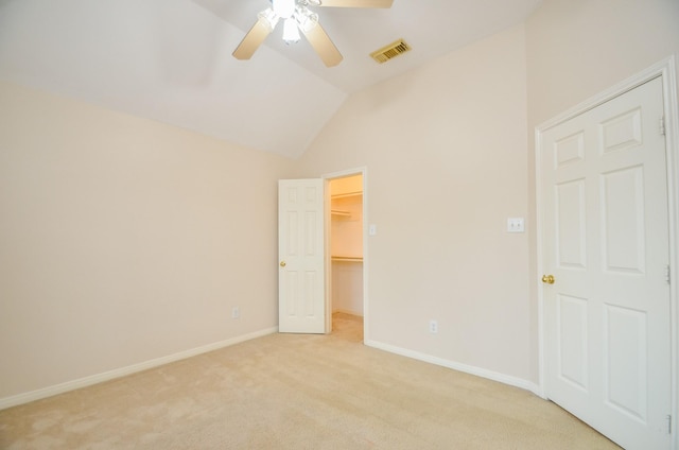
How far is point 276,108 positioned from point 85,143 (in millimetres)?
1941

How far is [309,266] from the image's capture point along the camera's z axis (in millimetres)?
3930

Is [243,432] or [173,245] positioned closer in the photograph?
[243,432]

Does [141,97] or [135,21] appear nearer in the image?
[135,21]

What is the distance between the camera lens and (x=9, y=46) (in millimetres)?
2037

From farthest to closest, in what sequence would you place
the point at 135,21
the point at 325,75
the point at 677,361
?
the point at 325,75 → the point at 135,21 → the point at 677,361

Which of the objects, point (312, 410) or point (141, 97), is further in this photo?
point (141, 97)

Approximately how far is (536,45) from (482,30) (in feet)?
1.63

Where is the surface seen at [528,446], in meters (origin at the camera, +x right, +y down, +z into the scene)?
(1.15, 1.34, 1.69)

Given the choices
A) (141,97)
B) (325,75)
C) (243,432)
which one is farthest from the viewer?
(325,75)

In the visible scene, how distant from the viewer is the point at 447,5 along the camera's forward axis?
2291 millimetres

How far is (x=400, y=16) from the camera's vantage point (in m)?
2.40

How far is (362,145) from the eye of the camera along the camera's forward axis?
11.7 ft

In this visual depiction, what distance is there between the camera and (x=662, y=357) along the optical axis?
146 cm

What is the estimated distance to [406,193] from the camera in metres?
3.15

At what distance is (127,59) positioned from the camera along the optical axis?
2.39 m

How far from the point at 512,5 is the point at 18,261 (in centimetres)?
447

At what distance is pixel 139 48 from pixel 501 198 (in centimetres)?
341

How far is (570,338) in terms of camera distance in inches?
79.4

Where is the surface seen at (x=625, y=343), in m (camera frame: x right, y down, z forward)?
(1.69, 0.70, 1.65)

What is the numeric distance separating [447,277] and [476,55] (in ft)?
7.19

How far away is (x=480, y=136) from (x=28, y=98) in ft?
12.7

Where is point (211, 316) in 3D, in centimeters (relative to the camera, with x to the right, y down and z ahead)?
(-153, 110, 334)
